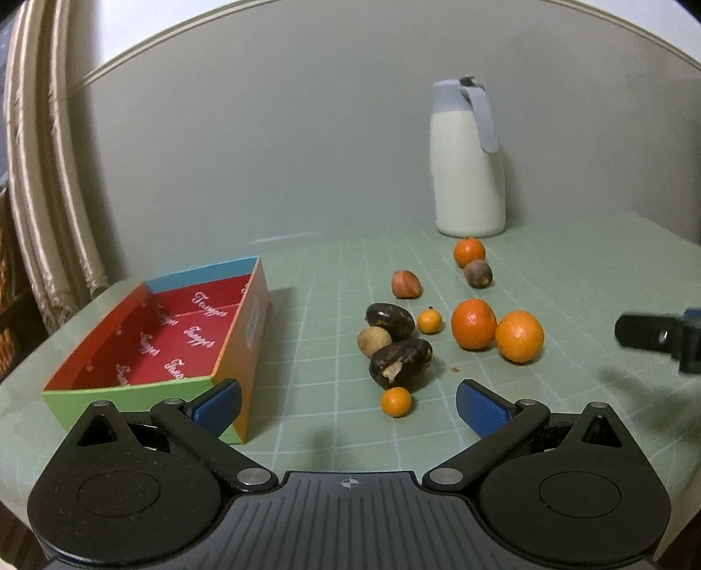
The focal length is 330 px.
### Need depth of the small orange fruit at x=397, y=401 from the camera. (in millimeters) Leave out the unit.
196

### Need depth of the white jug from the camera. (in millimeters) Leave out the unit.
453

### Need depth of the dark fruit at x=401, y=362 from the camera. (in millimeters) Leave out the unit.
208

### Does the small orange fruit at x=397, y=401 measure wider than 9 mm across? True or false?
true

